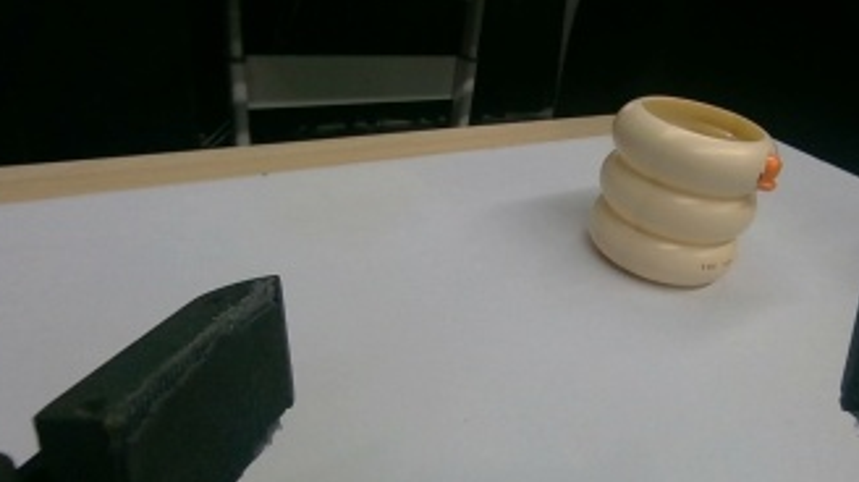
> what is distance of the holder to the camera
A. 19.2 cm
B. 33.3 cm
B
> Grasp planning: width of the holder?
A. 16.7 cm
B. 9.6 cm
B
